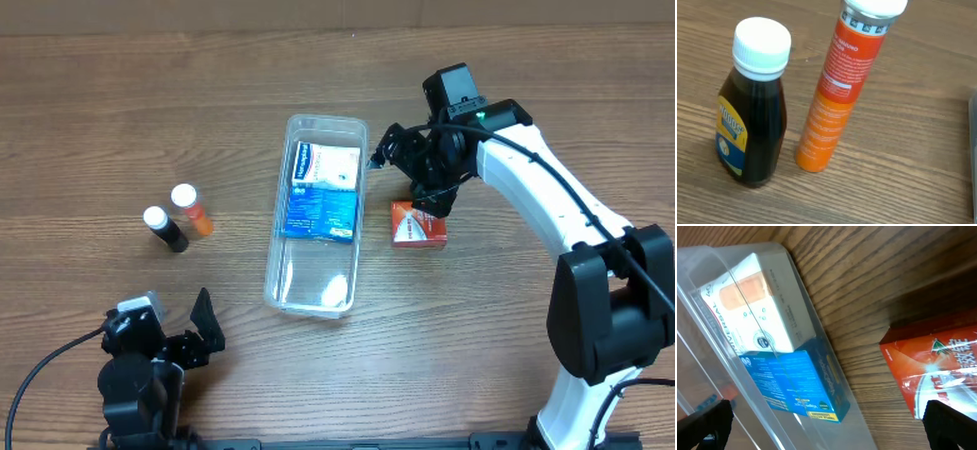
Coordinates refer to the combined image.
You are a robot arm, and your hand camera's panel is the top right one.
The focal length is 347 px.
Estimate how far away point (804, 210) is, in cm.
24.9
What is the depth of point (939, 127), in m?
0.339
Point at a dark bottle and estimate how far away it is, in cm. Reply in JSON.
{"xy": [754, 103], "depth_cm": 19.6}
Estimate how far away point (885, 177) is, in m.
0.284
